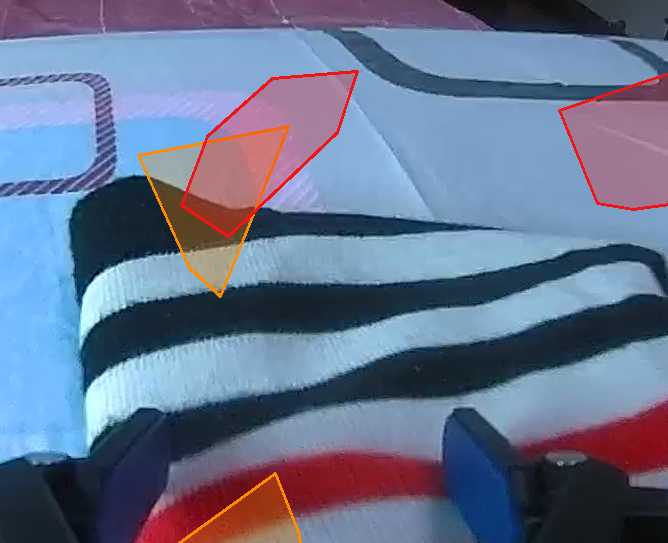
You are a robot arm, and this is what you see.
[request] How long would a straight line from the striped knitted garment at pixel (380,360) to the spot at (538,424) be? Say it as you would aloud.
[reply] four centimetres
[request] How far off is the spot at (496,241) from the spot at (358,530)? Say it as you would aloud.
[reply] thirteen centimetres
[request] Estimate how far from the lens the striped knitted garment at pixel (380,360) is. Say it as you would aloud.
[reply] nineteen centimetres
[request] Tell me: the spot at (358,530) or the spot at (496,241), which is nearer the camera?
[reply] the spot at (358,530)
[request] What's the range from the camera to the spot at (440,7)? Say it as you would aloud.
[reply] one hundred twenty-three centimetres
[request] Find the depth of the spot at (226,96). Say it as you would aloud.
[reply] thirty-seven centimetres
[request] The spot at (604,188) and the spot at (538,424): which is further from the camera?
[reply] the spot at (604,188)
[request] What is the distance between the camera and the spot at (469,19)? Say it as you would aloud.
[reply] one hundred twenty centimetres
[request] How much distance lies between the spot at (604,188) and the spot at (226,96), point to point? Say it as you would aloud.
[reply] nineteen centimetres
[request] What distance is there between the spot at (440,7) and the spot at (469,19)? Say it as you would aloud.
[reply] seven centimetres
